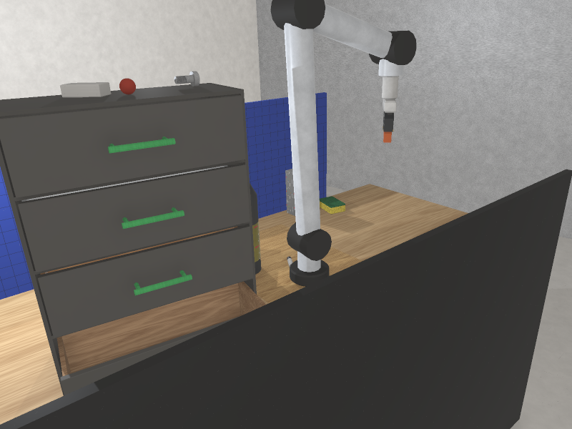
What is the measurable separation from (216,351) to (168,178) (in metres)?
0.33

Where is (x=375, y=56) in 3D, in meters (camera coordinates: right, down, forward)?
(0.240, -0.426, 1.209)

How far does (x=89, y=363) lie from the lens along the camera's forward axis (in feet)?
3.08

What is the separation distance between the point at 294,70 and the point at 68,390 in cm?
78.5

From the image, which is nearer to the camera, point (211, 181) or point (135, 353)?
point (135, 353)

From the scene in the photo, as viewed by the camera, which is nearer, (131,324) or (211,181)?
(211,181)

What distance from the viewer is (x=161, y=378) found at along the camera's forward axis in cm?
62.6

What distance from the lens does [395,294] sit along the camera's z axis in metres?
0.94

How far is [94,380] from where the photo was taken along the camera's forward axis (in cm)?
75.4

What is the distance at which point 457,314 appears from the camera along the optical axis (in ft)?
3.78

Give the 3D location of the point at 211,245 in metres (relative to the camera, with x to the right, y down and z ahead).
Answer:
(-0.153, 0.064, 0.918)

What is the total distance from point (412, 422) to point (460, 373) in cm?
21.3

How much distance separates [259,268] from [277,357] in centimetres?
55.5

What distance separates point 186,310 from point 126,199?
1.086 ft

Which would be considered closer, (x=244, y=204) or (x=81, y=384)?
(x=81, y=384)

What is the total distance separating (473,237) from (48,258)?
3.032 feet

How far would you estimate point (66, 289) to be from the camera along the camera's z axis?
799mm

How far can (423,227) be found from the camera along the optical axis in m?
1.58

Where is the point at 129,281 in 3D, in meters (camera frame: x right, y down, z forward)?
(-0.298, 0.127, 0.854)

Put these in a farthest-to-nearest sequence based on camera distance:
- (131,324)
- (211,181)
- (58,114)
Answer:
1. (131,324)
2. (211,181)
3. (58,114)

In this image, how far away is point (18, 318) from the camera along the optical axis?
113.0cm

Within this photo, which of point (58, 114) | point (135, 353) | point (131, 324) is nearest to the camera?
point (58, 114)

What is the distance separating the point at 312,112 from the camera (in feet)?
3.53
